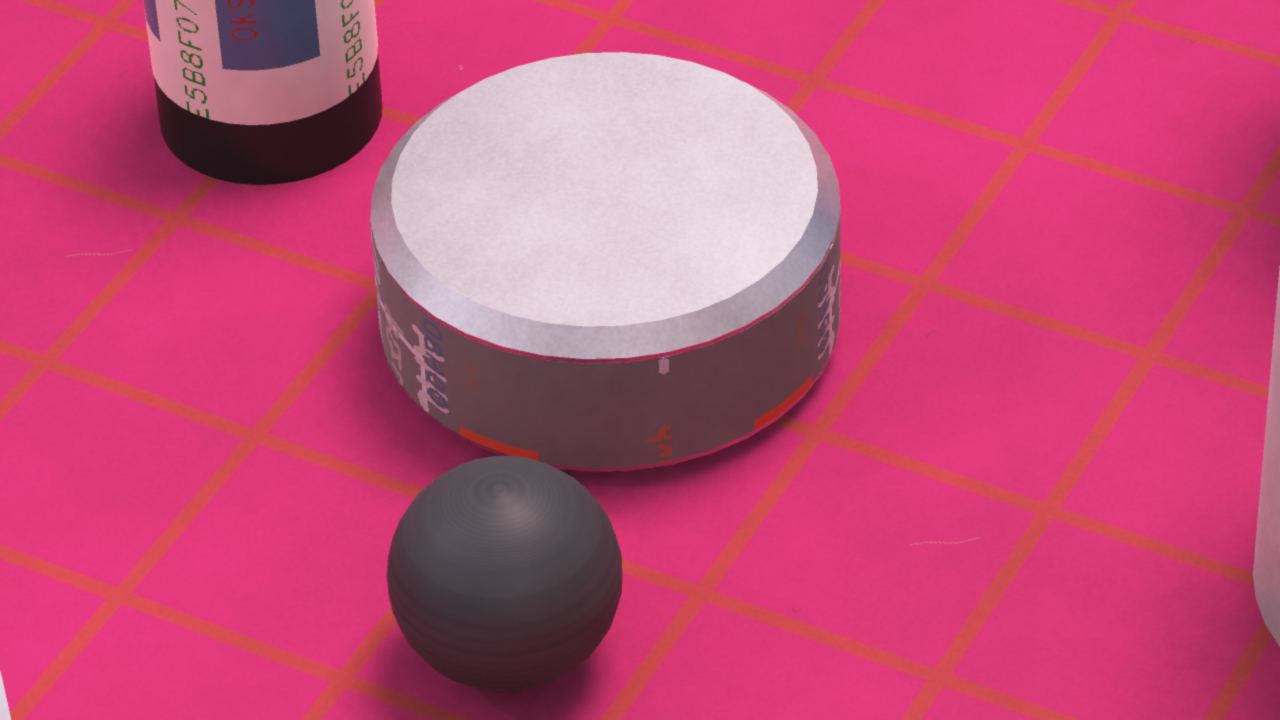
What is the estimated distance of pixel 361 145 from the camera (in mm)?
880

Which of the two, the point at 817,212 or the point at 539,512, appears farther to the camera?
the point at 817,212

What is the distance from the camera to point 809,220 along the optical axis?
0.807 meters

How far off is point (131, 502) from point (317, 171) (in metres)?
0.095

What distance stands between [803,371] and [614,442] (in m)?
0.039

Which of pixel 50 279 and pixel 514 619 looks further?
pixel 50 279

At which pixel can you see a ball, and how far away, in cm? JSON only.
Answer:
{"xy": [504, 574], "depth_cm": 74.4}

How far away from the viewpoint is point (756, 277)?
2.611ft

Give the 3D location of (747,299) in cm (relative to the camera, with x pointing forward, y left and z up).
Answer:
(79.3, -1.9, 1.1)

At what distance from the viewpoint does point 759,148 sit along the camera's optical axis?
82.2cm

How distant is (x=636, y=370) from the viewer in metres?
0.789

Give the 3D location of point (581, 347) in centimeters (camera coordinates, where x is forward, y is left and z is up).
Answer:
(78.7, 1.0, 0.2)

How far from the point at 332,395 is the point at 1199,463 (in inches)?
6.21

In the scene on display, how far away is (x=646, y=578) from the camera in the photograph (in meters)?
0.791

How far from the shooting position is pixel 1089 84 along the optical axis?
0.889m

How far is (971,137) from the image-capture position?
2.880 feet

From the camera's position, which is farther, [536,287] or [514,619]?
[536,287]

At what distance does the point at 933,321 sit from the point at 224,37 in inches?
5.63
